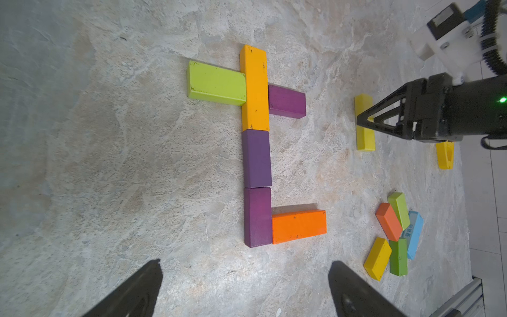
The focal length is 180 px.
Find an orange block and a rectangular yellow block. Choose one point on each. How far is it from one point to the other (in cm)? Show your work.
Orange block: pixel (300, 225), depth ≈ 21.5 cm
Rectangular yellow block: pixel (252, 56), depth ≈ 20.0 cm
Difference in the image plane ≈ 19.2 cm
Depth difference = 21.5 - 20.0 = 1.5 cm
Total distance = √(difference in the image plane² + depth difference²) = √(19.2² + 1.5²) = 19.3 cm
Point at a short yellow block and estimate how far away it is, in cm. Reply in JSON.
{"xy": [446, 150], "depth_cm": 44.3}
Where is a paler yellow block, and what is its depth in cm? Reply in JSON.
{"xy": [365, 134], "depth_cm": 29.1}
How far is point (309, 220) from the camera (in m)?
0.222
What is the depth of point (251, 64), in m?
0.198
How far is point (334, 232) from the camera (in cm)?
25.9
